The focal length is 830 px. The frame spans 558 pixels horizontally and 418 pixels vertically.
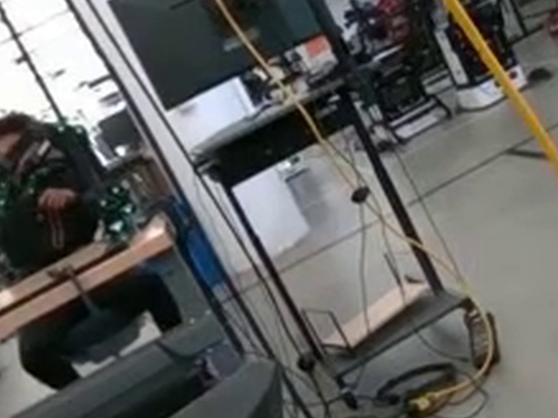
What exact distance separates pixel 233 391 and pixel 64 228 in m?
2.371

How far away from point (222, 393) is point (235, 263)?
3.197 metres

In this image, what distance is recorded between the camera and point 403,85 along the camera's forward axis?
9.666 ft

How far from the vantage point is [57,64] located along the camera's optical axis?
11.100 ft

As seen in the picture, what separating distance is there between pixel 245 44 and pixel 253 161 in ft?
1.219

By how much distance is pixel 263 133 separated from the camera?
2.618 meters

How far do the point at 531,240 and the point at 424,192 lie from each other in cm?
150.6

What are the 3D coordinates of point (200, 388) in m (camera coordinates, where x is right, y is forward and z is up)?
(-0.208, 2.231, -0.487)

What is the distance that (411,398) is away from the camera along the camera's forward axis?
2.454 m

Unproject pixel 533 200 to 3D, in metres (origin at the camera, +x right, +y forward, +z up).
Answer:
(1.166, 3.673, 0.039)

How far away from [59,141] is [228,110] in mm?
667

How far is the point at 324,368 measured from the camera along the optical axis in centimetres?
274.4

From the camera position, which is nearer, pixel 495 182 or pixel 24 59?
pixel 24 59

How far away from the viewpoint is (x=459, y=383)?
2.424 meters

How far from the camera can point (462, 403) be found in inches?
91.60

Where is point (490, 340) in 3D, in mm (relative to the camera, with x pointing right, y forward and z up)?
(670, 2534, -416)

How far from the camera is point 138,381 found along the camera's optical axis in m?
2.209

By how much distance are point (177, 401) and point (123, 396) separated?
0.139 meters

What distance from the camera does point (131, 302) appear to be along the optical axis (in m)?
2.669
